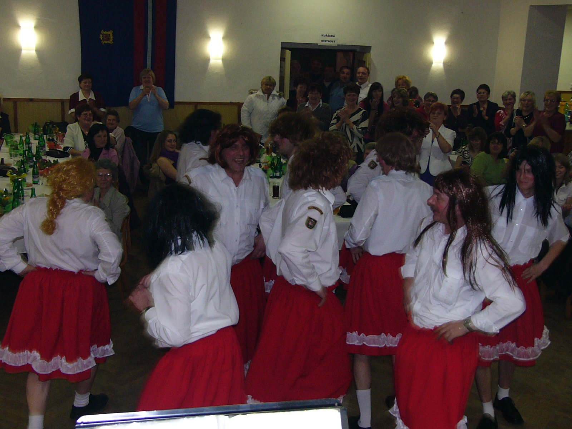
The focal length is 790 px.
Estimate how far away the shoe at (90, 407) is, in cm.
495.1
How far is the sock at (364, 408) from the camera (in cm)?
478.0
